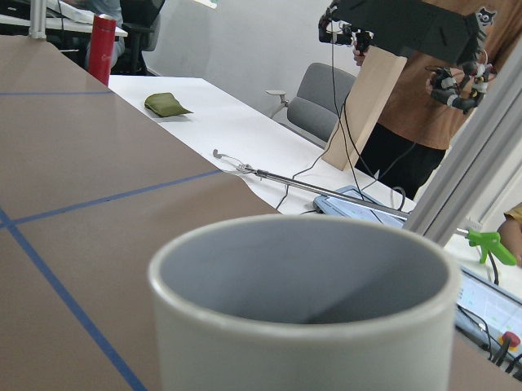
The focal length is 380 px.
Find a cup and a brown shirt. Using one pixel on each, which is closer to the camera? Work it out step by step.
Cup: at (272, 301), depth ≈ 13.2 cm
Brown shirt: at (421, 120), depth ≈ 147.1 cm
Depths: 13.2 < 147.1
Closer to the camera: cup
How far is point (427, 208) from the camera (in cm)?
52.6
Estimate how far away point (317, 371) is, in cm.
7.8
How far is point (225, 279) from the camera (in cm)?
12.3
